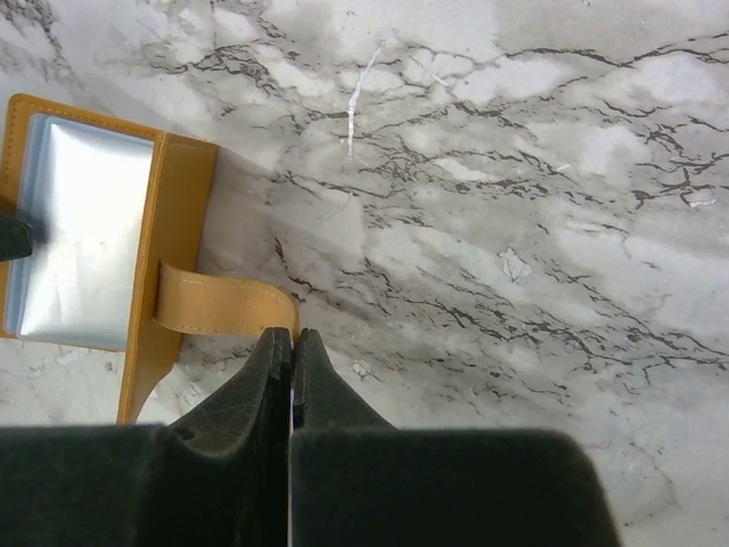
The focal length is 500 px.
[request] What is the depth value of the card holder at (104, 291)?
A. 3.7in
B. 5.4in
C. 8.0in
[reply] C
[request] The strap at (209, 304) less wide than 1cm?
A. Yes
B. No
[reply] B
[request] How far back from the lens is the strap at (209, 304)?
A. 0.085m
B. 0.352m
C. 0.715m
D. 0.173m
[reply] D
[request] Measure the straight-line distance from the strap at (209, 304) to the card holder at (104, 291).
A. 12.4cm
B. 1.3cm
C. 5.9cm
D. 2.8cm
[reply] C
